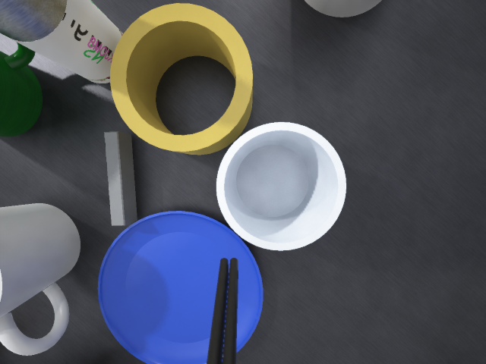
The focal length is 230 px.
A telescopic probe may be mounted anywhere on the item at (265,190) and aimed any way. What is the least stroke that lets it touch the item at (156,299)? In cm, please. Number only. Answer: 1.7
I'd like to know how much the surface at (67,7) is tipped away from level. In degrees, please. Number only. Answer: 89
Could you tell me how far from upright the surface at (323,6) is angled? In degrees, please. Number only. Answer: 6
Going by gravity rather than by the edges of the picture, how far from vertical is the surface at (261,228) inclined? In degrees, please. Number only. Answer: 3
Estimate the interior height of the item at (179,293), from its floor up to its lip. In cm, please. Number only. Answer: 0.8
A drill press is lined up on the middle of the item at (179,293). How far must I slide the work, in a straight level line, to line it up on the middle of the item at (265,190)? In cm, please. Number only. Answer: 13.1
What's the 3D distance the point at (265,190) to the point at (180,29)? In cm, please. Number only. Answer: 14.0
